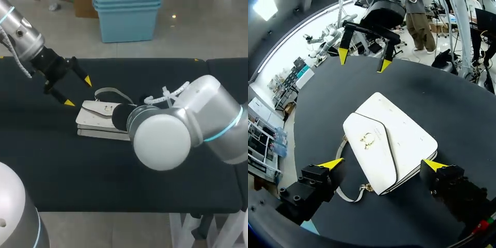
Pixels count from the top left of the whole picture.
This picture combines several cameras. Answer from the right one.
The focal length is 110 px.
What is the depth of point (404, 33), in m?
2.89
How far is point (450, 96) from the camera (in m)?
0.25
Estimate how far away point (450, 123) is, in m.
0.22
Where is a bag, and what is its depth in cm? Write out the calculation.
Position in the image: (390, 140)
Edge pixels: (359, 164), (412, 119)
Size in the image = sqrt((412 - 359)**2 + (164 - 119)**2) = 70 px
Physical size ~ 13.3 cm
Distance = focal length * physical size / size in the image = 110 * 13.3 / 70 = 20.9 cm
